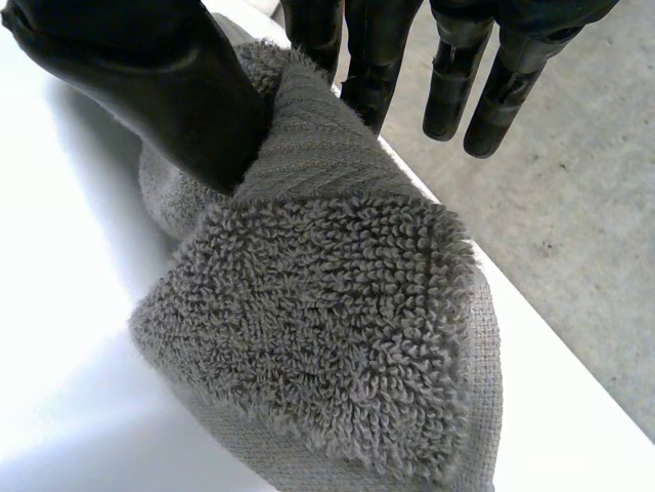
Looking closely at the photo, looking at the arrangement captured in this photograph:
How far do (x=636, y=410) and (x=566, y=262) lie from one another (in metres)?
0.207

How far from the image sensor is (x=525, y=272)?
0.609 metres

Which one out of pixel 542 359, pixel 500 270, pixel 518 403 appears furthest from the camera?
pixel 500 270

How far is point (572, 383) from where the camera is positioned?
48.1 cm

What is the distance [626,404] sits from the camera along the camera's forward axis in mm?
532

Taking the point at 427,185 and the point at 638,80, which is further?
the point at 427,185

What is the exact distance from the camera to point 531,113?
0.601 m

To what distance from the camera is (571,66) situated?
0.569 metres

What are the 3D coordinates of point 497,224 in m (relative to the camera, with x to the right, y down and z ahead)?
(0.274, -0.028, 0.633)

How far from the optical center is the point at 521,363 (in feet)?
1.398

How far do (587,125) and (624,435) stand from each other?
0.400 meters

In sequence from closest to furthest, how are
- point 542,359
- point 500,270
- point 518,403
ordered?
1. point 518,403
2. point 542,359
3. point 500,270

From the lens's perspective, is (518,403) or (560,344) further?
(560,344)

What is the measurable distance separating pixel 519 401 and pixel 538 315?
0.268 m

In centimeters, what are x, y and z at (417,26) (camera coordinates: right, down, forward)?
(16.6, -38.5, 71.3)

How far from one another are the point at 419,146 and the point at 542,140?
0.654ft

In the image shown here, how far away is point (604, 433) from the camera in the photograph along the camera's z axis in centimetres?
43.5

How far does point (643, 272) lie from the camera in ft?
1.707

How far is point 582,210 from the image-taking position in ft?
1.844

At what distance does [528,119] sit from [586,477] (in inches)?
18.69

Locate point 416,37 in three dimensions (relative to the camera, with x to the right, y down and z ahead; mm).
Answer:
(164, -366, 715)

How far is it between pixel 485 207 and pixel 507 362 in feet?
1.010

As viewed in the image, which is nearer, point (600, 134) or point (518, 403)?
point (518, 403)
